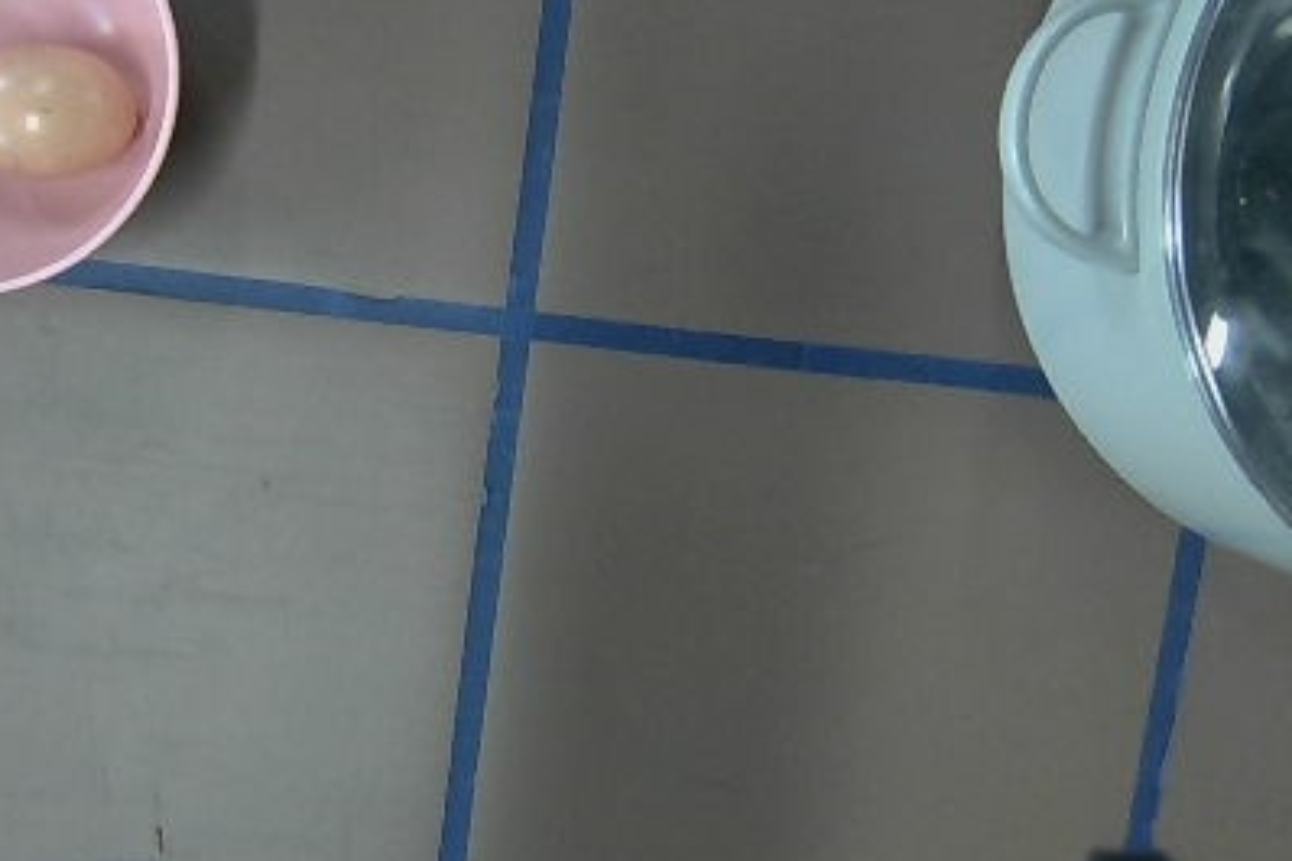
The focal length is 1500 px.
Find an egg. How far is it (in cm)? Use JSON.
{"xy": [43, 108], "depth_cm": 46.5}
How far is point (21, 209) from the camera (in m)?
0.498
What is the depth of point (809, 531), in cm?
51.7
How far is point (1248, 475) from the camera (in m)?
0.388
